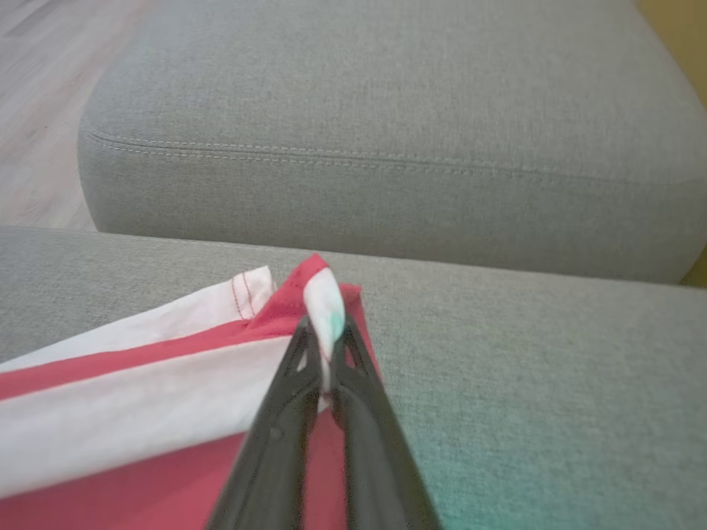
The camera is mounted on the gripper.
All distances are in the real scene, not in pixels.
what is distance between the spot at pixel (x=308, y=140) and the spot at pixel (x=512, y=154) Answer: My estimate is 14.7 centimeters.
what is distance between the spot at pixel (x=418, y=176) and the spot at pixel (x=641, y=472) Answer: My estimate is 21.3 centimeters.
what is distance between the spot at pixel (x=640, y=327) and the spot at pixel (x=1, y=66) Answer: My estimate is 156.7 centimeters.
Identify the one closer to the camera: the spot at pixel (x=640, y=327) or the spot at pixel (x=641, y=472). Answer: The spot at pixel (x=641, y=472).
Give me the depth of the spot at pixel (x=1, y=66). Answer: 99.8 centimeters or so.
